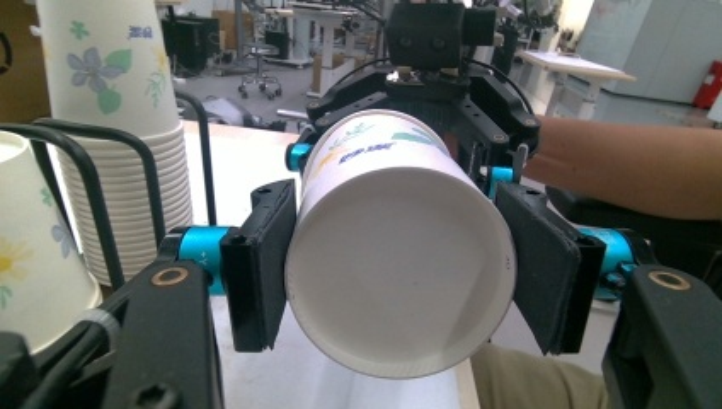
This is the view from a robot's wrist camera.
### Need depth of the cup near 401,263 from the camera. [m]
Roughly 0.087 m

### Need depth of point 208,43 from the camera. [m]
Roughly 3.684 m

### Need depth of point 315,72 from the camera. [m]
Roughly 3.154 m

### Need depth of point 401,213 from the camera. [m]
Roughly 0.084 m

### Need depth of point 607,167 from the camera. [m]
Roughly 0.319 m

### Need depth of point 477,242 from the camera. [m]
Roughly 0.085 m

